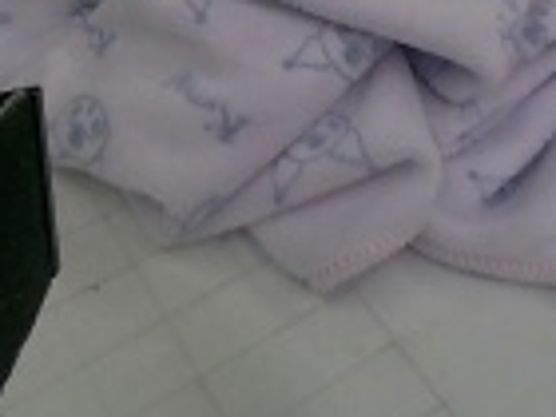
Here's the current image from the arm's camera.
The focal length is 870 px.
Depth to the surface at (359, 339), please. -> 230 millimetres, roughly.
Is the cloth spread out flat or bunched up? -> The cloth is bunched up with loose folds.
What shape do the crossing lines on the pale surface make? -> Four-sided grid shapes
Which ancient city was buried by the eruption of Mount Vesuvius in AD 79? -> Pompeii was buried by the eruption of Mount Vesuvius in AD 79.
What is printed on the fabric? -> Grey-blue cartoon-like figures and marks
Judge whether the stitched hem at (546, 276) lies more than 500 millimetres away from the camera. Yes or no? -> no
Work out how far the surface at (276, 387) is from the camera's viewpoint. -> Maybe 224 millimetres.
